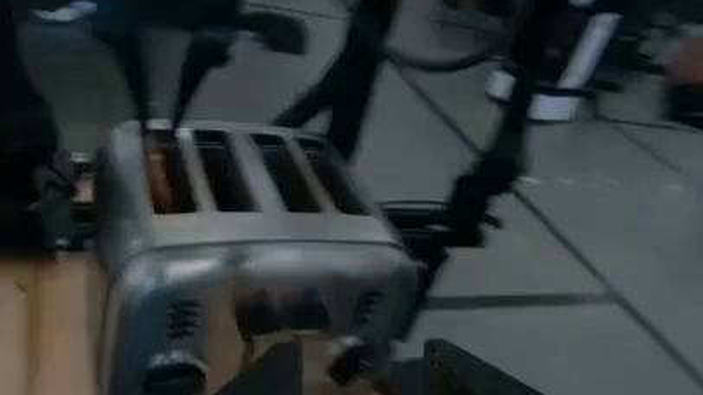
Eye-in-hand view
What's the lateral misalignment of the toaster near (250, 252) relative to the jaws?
Should be 6.6 centimetres left.
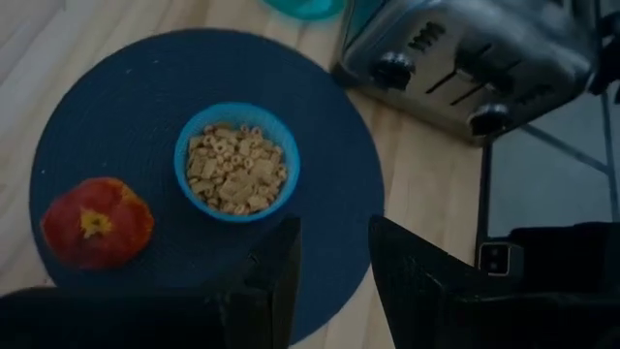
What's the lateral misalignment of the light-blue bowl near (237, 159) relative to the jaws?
Should be 8.4 centimetres left.
